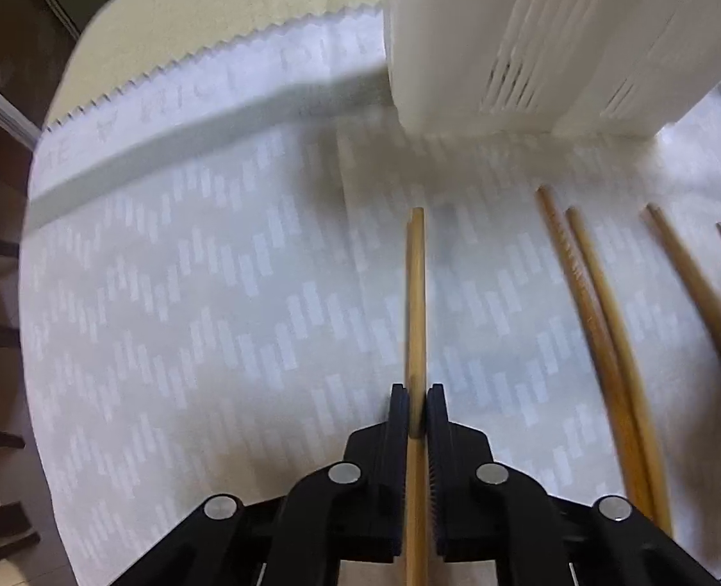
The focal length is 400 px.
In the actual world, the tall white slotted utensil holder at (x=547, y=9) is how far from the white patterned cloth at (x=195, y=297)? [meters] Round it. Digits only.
0.15
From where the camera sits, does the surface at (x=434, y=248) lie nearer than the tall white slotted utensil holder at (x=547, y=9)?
no
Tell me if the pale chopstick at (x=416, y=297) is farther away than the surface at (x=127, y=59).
no
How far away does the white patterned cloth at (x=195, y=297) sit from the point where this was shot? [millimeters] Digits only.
146
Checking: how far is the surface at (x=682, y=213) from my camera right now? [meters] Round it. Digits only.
0.14
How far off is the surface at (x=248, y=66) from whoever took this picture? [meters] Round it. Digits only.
0.17
